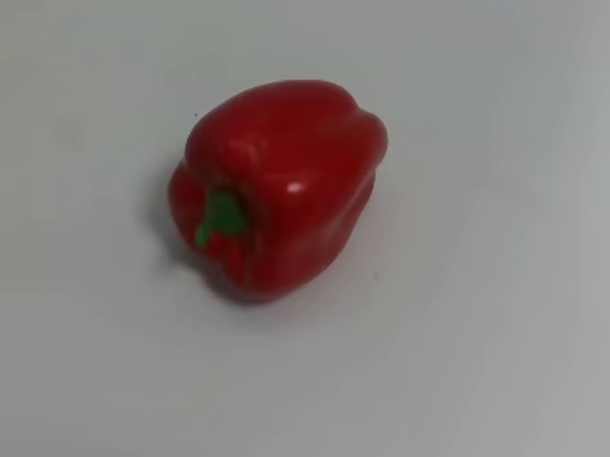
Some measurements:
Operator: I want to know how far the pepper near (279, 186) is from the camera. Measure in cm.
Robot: 37.2 cm
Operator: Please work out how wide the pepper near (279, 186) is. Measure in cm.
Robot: 9.0 cm
